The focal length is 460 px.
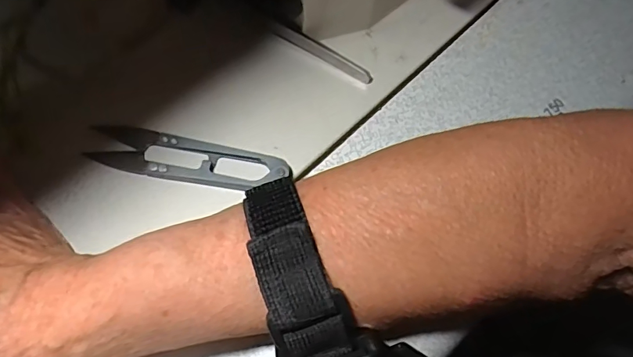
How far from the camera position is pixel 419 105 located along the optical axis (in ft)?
0.796

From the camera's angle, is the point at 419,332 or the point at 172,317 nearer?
the point at 172,317

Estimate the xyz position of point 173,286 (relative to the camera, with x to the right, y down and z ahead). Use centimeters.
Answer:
(-4.7, 3.5, 15.3)

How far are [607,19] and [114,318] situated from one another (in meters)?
0.284

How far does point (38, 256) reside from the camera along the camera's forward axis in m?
0.169

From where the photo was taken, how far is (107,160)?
23.2 cm

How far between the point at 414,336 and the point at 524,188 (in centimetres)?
8.6

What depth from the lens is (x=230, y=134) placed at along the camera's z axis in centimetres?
23.9

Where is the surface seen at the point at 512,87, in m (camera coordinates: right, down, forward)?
(0.104, -0.048, 0.245)

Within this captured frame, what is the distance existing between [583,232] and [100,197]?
207mm

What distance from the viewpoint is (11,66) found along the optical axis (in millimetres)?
250

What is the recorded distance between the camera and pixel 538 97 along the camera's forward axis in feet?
0.801

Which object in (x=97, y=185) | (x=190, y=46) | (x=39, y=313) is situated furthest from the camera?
(x=190, y=46)

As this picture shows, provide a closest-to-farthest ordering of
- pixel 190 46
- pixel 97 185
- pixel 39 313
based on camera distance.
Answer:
pixel 39 313, pixel 97 185, pixel 190 46

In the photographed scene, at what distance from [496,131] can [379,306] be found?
7.5 centimetres

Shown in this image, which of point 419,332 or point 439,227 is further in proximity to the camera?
point 419,332

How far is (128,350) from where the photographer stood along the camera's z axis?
16.0 centimetres

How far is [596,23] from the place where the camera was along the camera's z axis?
0.256m

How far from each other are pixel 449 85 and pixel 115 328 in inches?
7.58

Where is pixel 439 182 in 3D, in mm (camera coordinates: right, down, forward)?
(42, 1, 159)

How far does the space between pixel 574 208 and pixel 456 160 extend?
42mm

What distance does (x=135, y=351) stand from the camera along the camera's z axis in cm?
16.1
